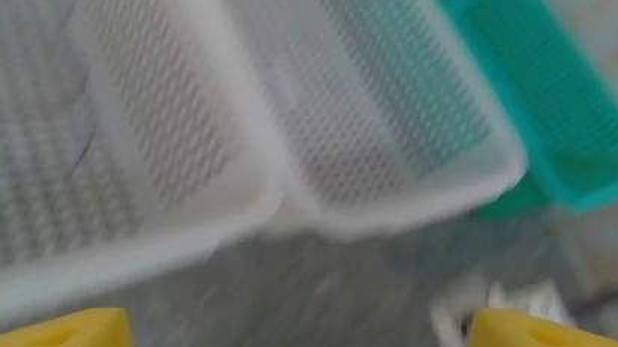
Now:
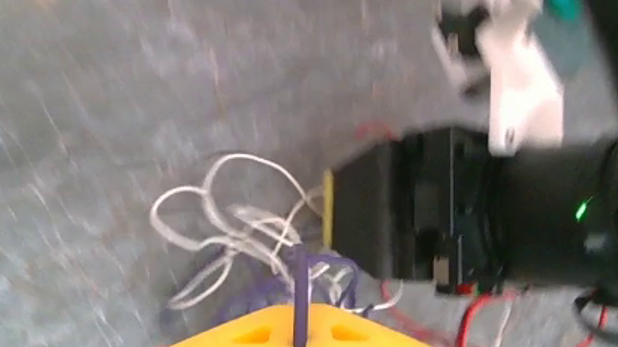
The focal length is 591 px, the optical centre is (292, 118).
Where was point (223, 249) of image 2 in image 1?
out of view
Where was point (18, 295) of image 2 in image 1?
out of view
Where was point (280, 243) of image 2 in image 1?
out of view
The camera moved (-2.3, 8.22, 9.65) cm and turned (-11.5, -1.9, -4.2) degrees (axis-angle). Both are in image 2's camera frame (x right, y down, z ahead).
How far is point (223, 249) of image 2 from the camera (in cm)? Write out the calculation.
Match in image 1: out of view, so can't triangulate
Depth ≈ 27.0 cm
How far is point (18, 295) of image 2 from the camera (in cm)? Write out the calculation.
Match in image 1: out of view, so can't triangulate
Depth ≈ 21.8 cm
